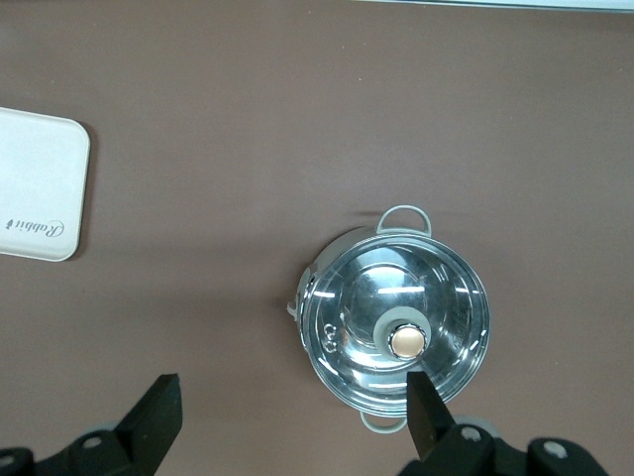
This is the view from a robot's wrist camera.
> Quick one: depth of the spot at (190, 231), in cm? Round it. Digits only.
60
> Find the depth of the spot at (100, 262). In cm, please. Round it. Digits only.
60
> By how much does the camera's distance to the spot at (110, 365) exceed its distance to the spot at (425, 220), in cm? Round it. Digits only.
12
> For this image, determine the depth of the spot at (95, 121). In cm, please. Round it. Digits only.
58
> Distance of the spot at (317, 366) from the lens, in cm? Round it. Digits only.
49
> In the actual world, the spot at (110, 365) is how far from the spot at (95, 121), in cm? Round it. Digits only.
39
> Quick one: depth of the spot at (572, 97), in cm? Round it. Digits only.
60
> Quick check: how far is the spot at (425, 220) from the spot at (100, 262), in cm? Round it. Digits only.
50
